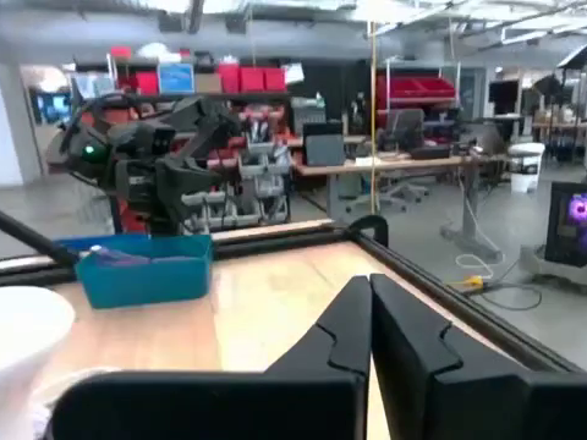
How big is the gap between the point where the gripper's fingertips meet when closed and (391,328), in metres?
0.032

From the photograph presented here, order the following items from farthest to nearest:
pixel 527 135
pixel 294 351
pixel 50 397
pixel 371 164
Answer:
pixel 527 135
pixel 371 164
pixel 50 397
pixel 294 351

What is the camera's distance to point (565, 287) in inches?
91.50

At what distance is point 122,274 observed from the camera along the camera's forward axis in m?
0.590

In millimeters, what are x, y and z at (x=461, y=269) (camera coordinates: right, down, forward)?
(1192, 351, 2689)

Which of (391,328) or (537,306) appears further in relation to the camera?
(537,306)

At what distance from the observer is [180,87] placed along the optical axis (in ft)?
7.207

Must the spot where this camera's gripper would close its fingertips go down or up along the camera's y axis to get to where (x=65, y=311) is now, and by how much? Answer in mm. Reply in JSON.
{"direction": "down", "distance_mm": 34}

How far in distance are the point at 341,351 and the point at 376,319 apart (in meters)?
0.023

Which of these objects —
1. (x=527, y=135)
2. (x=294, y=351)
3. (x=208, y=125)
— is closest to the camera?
(x=294, y=351)

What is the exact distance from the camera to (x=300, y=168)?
246.6 cm

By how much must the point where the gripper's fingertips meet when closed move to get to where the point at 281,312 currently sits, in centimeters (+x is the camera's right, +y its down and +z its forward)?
(-3.5, 11.1, 44.9)

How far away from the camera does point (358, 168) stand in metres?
2.470

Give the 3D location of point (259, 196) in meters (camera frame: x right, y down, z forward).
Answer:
(-0.199, -0.146, 2.447)

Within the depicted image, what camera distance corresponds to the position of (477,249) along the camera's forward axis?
300.2cm

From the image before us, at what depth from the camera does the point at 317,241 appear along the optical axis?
82.2 cm

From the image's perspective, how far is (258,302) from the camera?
0.591 metres

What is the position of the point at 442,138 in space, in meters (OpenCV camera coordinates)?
(1.232, -0.673, 3.162)

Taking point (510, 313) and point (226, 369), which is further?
point (510, 313)

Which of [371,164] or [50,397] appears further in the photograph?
[371,164]

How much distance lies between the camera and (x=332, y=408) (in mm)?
34

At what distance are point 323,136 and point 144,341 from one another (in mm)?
2090

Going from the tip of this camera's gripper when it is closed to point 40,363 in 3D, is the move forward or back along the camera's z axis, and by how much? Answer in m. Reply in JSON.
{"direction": "forward", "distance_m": 0.112}

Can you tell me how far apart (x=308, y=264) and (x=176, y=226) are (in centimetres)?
24.2

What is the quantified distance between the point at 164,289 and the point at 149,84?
76.76 inches

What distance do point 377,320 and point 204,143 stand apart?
2.585ft

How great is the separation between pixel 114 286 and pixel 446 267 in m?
2.569
